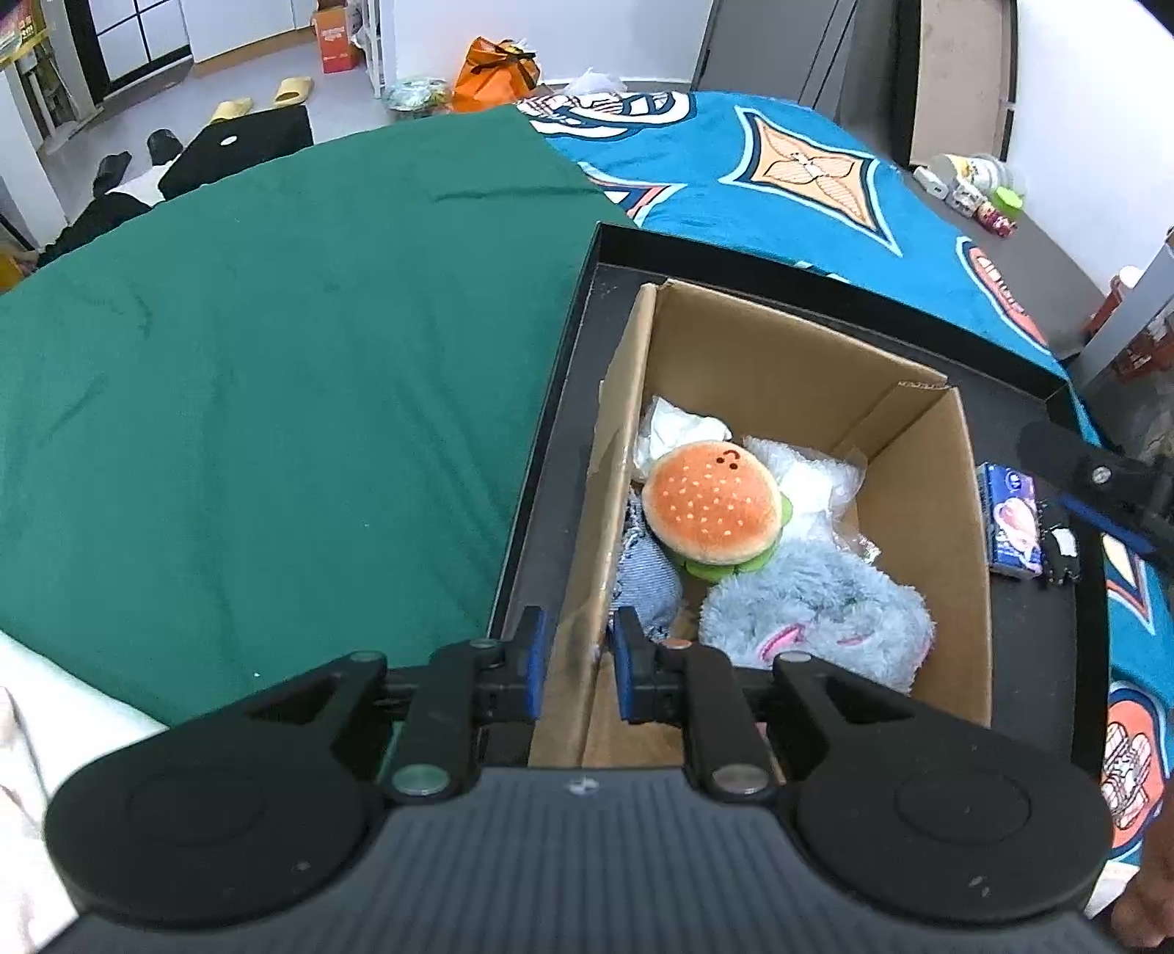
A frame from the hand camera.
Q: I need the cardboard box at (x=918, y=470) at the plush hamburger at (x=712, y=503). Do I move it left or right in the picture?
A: left
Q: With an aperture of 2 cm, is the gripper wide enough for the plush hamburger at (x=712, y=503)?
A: no
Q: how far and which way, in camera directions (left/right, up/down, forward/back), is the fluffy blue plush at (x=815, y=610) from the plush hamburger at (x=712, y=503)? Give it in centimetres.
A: right by 3.3 cm, down by 3.6 cm and back by 2.2 cm
